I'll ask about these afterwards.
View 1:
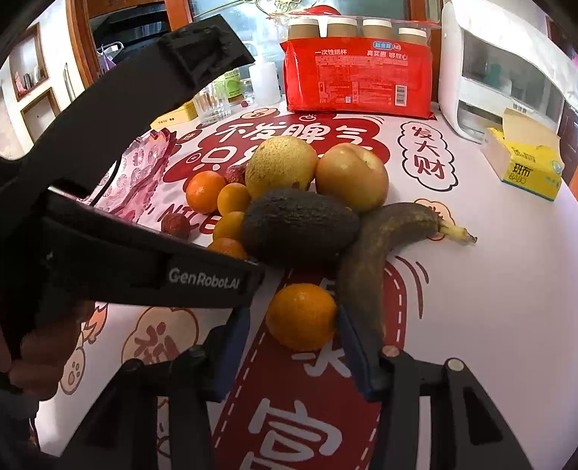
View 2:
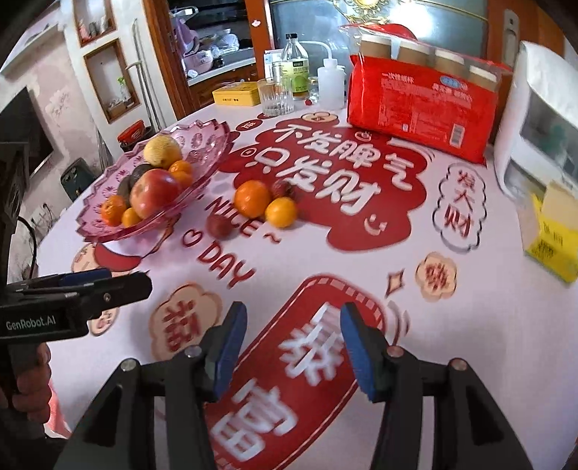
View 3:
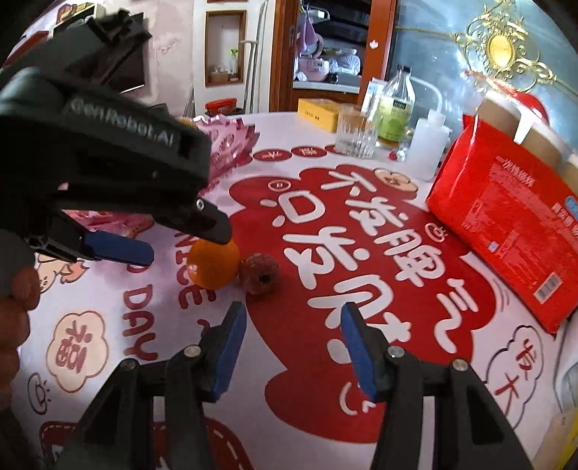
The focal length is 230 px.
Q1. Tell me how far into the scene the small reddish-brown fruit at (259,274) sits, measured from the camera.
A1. Roughly 16.6 centimetres from the viewpoint.

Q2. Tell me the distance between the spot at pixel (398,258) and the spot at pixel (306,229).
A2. Straight line: 10.1 centimetres.

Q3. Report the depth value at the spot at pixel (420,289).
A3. The spot at pixel (420,289) sits about 19.1 centimetres away.

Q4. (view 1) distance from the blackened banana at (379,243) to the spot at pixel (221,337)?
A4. Around 11.5 centimetres.

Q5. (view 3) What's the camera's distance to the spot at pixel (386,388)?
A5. 6.0 centimetres, roughly.

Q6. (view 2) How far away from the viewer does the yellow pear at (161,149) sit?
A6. It's 30.3 centimetres away.

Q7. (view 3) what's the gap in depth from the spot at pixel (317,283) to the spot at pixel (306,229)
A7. About 4.8 centimetres further away.

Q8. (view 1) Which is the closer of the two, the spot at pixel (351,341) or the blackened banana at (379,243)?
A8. That's the spot at pixel (351,341).

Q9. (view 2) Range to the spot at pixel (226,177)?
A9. Depth: 34.9 centimetres.

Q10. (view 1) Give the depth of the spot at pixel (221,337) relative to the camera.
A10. Around 7.8 centimetres.

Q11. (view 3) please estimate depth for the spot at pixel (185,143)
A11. 6.6 centimetres from the camera.

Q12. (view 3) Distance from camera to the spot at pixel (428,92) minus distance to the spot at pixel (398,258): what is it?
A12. The spot at pixel (428,92) is 16.7 centimetres farther back.

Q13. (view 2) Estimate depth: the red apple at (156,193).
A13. Its depth is about 23.5 centimetres.

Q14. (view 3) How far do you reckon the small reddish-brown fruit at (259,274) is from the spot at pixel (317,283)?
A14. Close to 5.4 centimetres.

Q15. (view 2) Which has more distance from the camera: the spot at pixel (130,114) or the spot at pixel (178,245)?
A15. That's the spot at pixel (130,114).

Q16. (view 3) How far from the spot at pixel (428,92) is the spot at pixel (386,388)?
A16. It's about 58.3 centimetres.

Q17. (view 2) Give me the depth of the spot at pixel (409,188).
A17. 29.2 centimetres from the camera.

